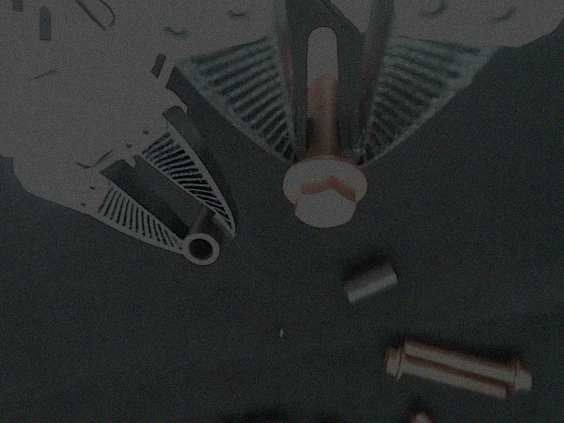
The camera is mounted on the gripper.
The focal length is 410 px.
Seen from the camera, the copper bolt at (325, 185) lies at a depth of 0.11 m.
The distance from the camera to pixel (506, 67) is 0.27 m.
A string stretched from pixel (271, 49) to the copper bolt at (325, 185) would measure 0.04 m.
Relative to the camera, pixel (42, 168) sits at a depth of 0.19 m.
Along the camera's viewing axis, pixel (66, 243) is 0.33 m out.
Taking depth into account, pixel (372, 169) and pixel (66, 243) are 0.24 m apart.
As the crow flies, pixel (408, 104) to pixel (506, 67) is 0.23 m.
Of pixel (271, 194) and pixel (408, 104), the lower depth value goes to pixel (408, 104).
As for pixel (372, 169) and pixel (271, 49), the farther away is pixel (372, 169).
